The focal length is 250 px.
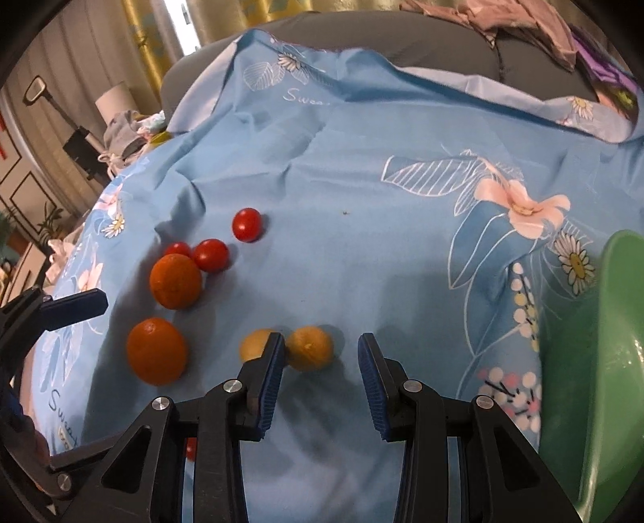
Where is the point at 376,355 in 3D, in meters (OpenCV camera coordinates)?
(0.023, 0.033, 0.098)

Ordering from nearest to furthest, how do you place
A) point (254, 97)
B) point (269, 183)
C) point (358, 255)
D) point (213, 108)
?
point (358, 255)
point (269, 183)
point (254, 97)
point (213, 108)

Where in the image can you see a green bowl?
(604,362)

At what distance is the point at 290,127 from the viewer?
10.04 inches

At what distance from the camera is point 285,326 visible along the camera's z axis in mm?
155

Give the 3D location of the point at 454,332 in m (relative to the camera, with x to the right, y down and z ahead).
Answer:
(0.080, 0.034, 0.131)

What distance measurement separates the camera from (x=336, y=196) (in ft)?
0.657

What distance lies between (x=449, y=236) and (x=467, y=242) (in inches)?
0.62

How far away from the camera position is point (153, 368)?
0.119 meters

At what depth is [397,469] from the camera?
0.309 ft

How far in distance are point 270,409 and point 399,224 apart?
15.7cm

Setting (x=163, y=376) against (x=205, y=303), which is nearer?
(x=163, y=376)

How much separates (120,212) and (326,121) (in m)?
0.334

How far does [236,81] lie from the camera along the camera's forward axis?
340mm

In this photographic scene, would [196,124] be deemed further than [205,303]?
Yes

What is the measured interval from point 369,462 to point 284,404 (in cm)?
5.8

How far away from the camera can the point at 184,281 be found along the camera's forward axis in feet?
0.513

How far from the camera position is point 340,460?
10.4cm
